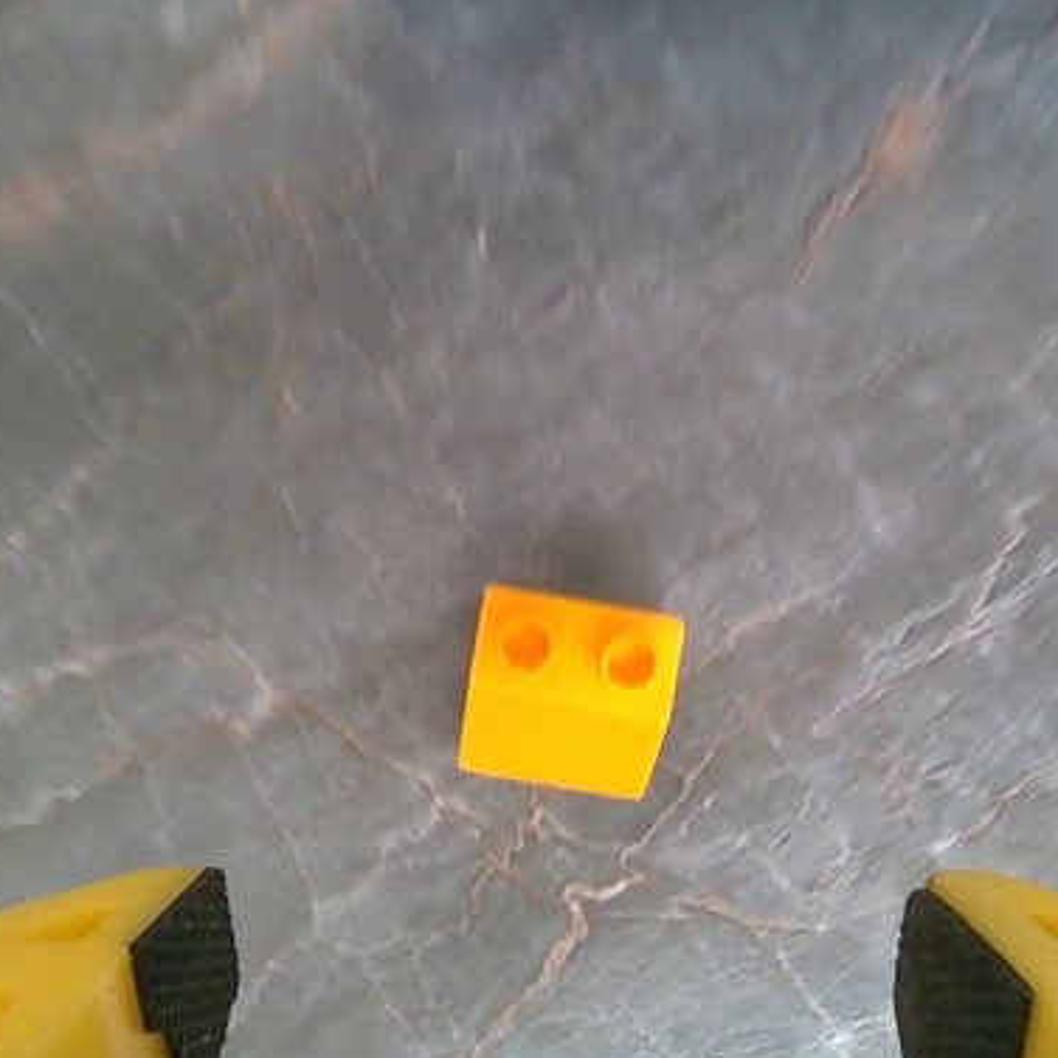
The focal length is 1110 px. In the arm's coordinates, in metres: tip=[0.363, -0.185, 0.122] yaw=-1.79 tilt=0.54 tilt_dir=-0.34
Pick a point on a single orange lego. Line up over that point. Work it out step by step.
Single orange lego: pixel (569, 690)
Where the gripper would land: (536, 775)
Error right in the image ~ 0.005 m
Error up in the image ~ 0.014 m
Image right, in the arm's axes = (cos(yaw), sin(yaw)) = (cos(-1.79), sin(-1.79)) = (-0.217, -0.976)
Image up, in the arm's axes = (-sin(yaw), cos(yaw)) = (0.976, -0.217)
Move = error right * image right + error up * image up = 0.005 * (-0.217, -0.976) + 0.014 * (0.976, -0.217) = (0.013, -0.008) m
Target = tip + move = (0.363, -0.185) + (0.013, -0.008) = (0.376, -0.193) m
Length of the move = sqrt(0.013**2 + (-0.008)**2) = 0.015 m
Lined up before moving (within 0.02 m)? 0.015 < 0.02, so yes
